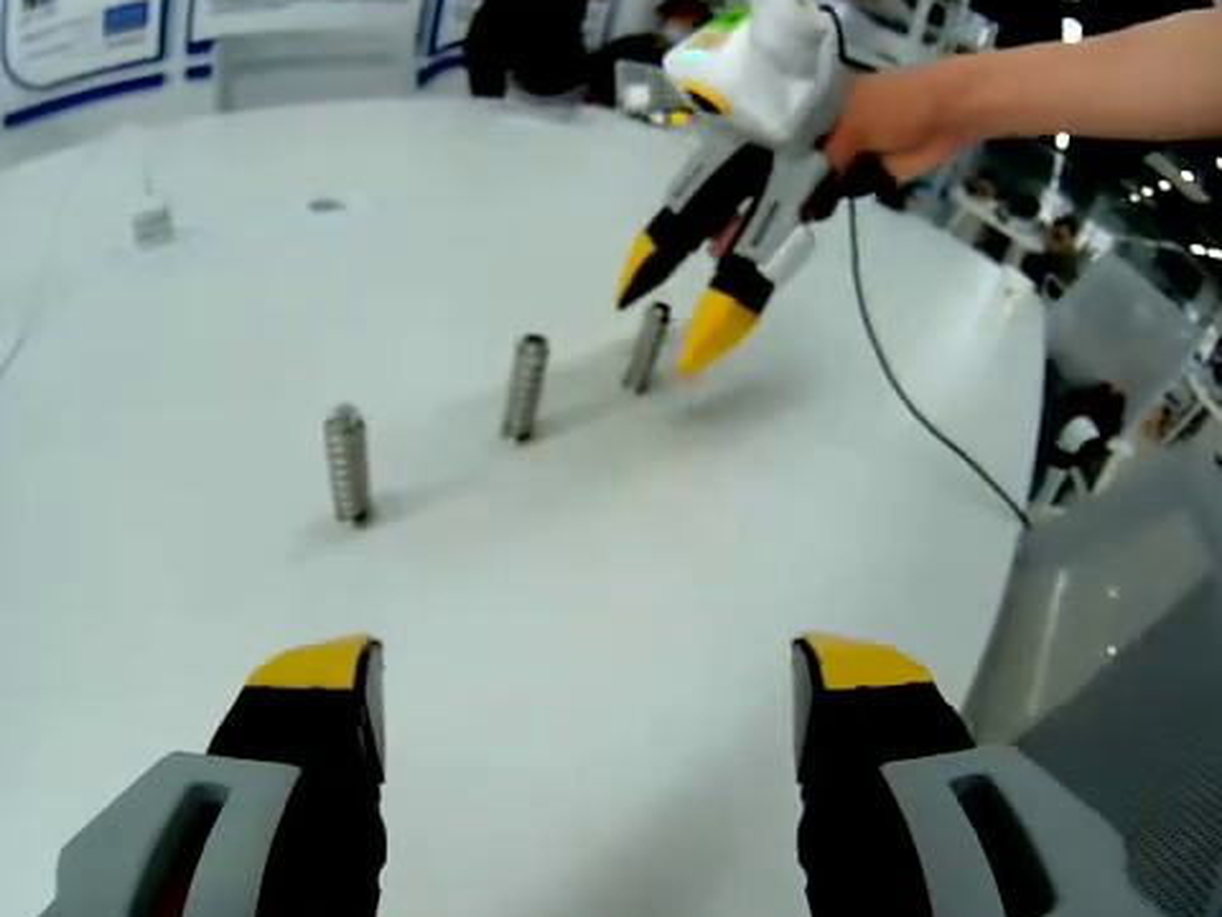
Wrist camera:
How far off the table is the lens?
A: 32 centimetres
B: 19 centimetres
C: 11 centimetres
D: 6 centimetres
B
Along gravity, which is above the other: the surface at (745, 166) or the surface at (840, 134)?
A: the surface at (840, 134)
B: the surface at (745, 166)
A
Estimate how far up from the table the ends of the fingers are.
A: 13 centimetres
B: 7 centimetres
B
